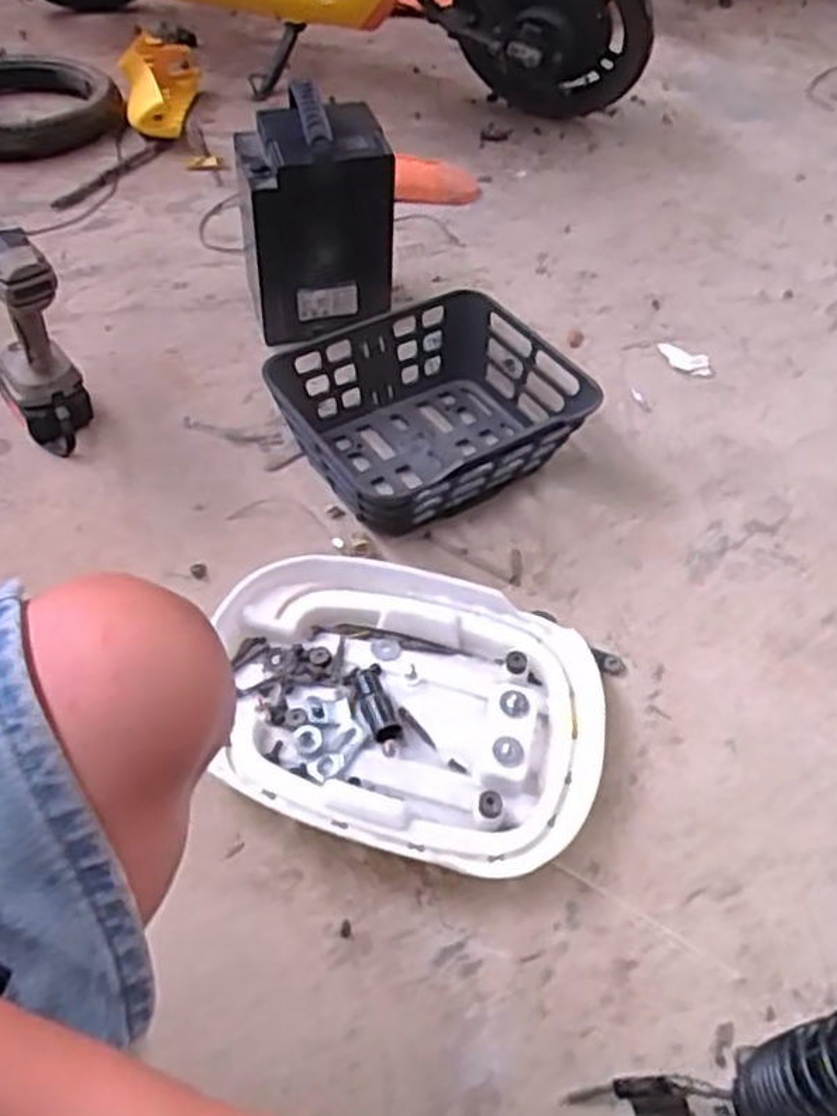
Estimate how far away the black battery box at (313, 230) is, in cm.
117.4
